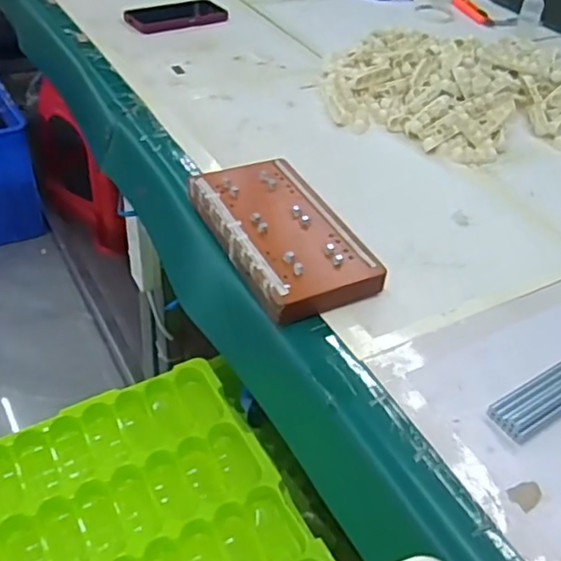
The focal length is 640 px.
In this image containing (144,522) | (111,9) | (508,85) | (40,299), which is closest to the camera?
(144,522)

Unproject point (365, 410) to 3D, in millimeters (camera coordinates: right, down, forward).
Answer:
(69, 104, 512)

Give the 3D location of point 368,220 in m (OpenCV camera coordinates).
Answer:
(0.099, -0.068, 0.716)

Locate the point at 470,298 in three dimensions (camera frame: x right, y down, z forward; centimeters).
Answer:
(18.8, 1.8, 62.2)

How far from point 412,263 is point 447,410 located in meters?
0.193

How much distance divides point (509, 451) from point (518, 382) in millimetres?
73

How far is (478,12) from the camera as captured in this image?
1284 millimetres

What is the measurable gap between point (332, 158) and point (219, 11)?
0.511 m

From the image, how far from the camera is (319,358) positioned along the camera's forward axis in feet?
1.816

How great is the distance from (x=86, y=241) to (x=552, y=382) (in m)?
1.512

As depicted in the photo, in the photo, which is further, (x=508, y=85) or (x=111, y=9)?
(x=111, y=9)

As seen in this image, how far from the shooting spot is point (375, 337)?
0.572 m

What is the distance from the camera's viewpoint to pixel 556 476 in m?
0.469

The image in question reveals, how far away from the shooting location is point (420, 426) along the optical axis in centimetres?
50.1

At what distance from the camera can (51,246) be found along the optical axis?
1876 mm

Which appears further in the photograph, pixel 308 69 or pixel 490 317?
pixel 308 69

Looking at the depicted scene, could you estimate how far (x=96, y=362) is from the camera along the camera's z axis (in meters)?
1.594

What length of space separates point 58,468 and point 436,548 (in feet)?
1.154

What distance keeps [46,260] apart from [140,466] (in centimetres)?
138.0

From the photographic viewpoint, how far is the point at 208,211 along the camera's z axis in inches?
25.88

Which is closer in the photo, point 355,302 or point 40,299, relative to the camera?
point 355,302

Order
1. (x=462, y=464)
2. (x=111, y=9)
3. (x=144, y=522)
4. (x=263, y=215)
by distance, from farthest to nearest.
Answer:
1. (x=111, y=9)
2. (x=263, y=215)
3. (x=144, y=522)
4. (x=462, y=464)

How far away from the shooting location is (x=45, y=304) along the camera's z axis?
173.6 cm
